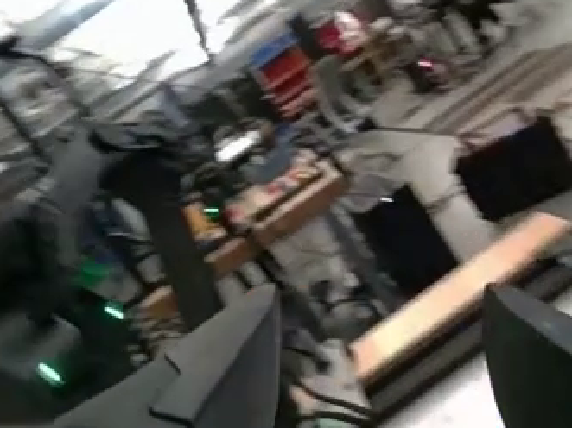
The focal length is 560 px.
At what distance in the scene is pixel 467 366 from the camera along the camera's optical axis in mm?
556

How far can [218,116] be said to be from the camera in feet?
14.52

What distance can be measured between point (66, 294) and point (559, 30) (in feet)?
15.78

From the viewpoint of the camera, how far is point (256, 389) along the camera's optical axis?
83 mm

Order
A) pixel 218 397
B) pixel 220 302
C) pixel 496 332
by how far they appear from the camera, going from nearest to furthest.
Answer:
pixel 218 397
pixel 496 332
pixel 220 302

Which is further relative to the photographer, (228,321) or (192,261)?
(192,261)

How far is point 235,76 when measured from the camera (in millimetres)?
4378

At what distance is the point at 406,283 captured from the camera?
229.3 cm

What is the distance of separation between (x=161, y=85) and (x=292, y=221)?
282.6 cm

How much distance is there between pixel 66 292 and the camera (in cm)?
38.8

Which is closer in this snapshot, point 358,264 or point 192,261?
point 192,261

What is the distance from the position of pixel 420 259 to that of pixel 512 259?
1.69 meters

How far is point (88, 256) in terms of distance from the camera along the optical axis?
414 millimetres

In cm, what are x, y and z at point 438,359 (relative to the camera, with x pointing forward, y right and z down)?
(58.3, 16.2, 15.5)

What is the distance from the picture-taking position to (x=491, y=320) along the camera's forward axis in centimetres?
9.5

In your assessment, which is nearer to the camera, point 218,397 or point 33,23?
point 218,397

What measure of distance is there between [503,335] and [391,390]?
529mm

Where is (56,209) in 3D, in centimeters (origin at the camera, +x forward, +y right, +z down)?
(40.9, -16.2, -0.3)

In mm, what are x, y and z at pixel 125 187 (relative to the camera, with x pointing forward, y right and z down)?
(616, -171, -29)

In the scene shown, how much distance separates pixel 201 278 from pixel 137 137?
6.47 inches

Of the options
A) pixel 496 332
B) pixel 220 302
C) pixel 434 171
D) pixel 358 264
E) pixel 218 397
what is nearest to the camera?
pixel 218 397

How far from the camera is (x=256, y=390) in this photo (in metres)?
0.08

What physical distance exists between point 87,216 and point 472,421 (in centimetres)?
37.0
